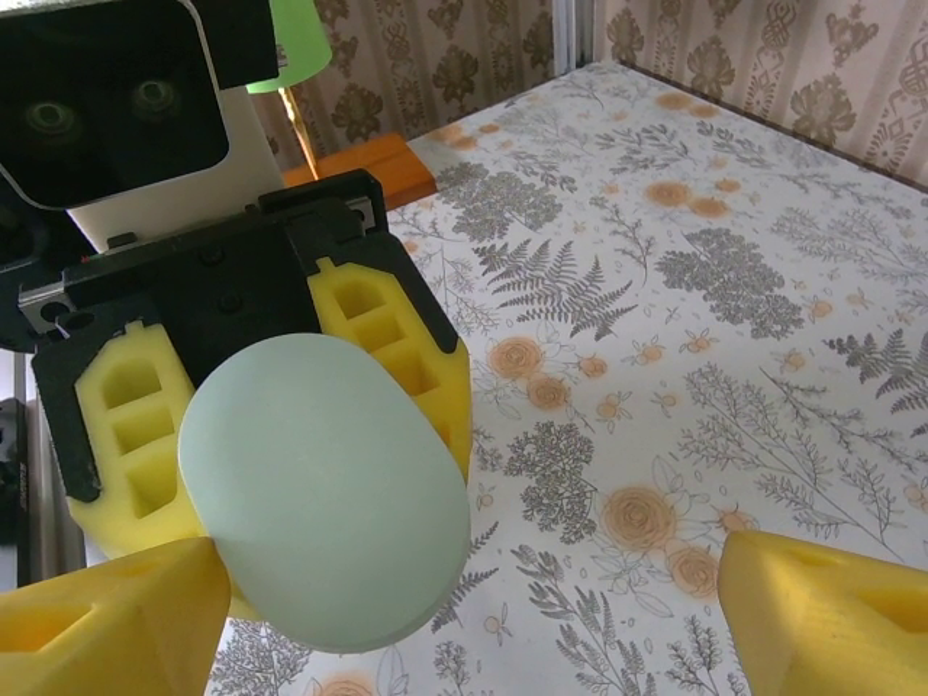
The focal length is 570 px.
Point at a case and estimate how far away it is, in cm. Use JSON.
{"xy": [326, 508], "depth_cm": 9.0}
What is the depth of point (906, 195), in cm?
48.3
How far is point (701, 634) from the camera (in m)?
0.289
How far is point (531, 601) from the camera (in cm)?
31.2
